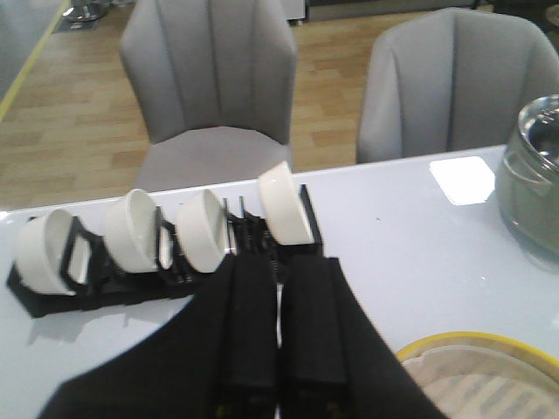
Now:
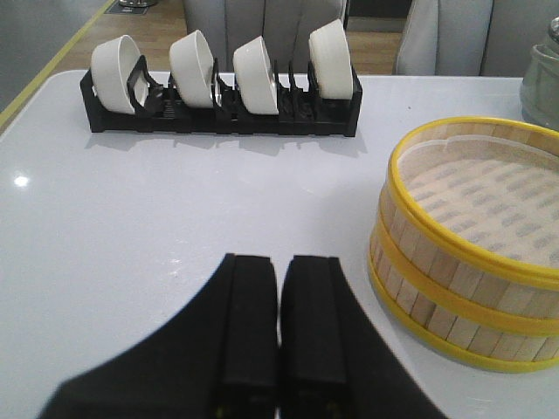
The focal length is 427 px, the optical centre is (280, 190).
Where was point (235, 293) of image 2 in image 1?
on the gripper
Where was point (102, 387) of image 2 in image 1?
on the gripper
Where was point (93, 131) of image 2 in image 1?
[33, 316]
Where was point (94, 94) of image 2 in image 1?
[24, 286]
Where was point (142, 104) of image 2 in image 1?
[82, 277]
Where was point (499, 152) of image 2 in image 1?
[480, 361]
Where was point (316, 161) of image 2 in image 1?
hidden
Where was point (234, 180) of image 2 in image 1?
hidden
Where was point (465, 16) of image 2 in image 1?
[429, 77]
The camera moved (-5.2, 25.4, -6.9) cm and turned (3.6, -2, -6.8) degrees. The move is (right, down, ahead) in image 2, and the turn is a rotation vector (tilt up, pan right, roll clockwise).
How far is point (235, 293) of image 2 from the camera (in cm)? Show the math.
In image 1: it moves with the camera, so can't triangulate
Depth ≈ 9.5 cm
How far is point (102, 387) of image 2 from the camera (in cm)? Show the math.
In image 1: it moves with the camera, so can't triangulate
Depth ≈ 6.4 cm
